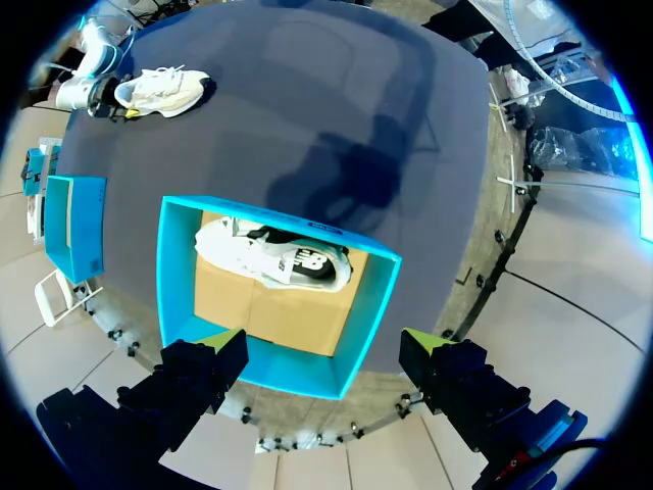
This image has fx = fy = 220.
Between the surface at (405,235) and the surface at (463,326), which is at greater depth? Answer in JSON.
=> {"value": "surface at (463,326)"}
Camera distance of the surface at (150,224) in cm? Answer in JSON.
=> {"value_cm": 39.9}
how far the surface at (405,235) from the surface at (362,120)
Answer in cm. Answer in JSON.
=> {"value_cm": 25.2}
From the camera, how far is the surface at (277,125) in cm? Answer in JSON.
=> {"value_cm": 37.1}
